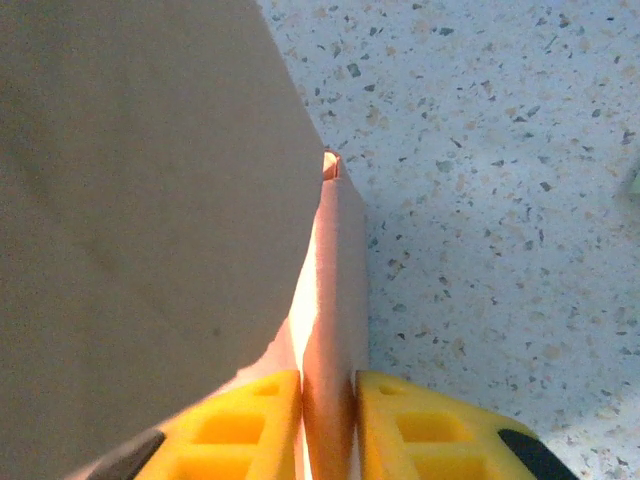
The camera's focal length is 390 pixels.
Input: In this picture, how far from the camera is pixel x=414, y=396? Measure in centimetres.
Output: 7.4 cm
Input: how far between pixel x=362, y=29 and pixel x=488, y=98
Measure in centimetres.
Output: 4.3 cm
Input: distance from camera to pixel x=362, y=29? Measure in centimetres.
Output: 11.8 cm
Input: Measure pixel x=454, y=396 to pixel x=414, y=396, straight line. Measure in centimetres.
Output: 4.5 cm
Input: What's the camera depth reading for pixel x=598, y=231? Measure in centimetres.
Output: 10.3 cm
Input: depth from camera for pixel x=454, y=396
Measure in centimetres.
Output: 11.2 cm
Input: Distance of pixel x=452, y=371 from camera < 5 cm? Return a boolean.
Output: false
